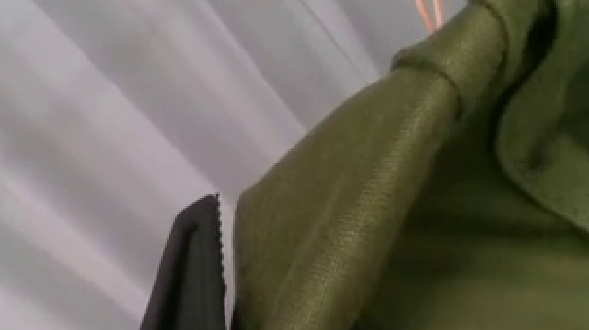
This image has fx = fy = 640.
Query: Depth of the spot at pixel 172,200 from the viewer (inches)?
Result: 44.5
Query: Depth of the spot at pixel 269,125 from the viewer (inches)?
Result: 46.9
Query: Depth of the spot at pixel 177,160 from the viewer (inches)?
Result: 43.3
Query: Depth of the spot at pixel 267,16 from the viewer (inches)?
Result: 44.3
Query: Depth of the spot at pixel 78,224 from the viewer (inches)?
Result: 40.4
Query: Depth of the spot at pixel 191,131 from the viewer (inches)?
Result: 43.8
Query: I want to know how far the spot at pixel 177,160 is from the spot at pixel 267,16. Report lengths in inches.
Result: 11.5
